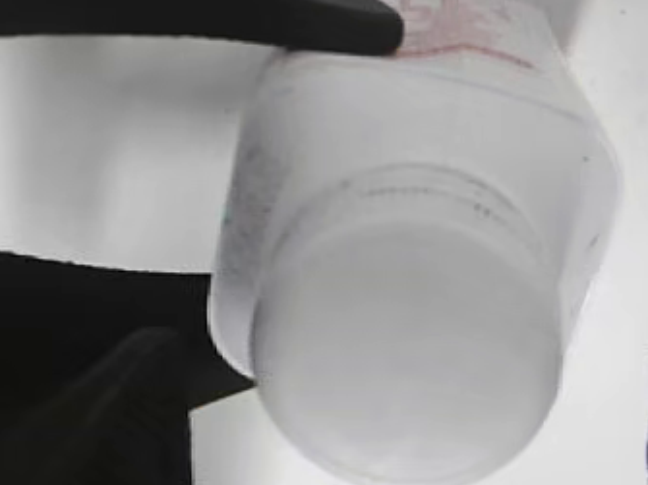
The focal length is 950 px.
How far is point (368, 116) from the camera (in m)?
0.129
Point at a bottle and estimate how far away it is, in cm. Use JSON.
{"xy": [420, 207], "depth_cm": 11.4}
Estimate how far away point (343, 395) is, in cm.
11.2
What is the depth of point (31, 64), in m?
0.233
